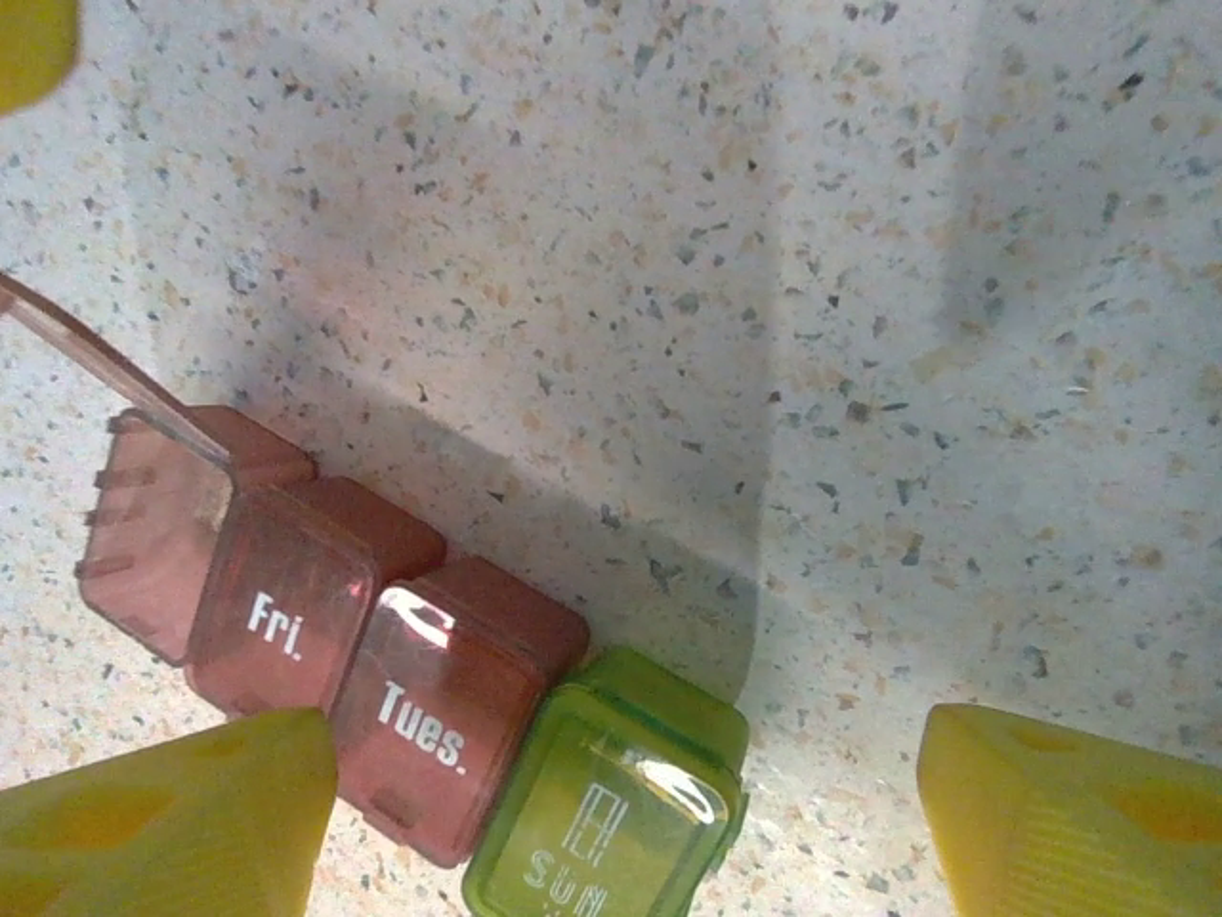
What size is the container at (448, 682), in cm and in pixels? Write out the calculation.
True span ≈ 4.3 cm
Edge pixels: (369, 821), (510, 575)
Span in pixels = √((510 − 369)² + (821 − 575)²) = 284 px
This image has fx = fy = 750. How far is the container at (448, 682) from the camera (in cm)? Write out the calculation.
Distance from the camera = focal length × true span ÷ span in pixels = 750 × 4.3 ÷ 284 = 11.4 cm
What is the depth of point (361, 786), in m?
0.113
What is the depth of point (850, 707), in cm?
11.1
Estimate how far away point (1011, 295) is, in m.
0.097
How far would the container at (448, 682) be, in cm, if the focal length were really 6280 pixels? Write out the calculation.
Distance from the camera = focal length × true span ÷ span in pixels = 6280 × 4.3 ÷ 284 = 95.1 cm
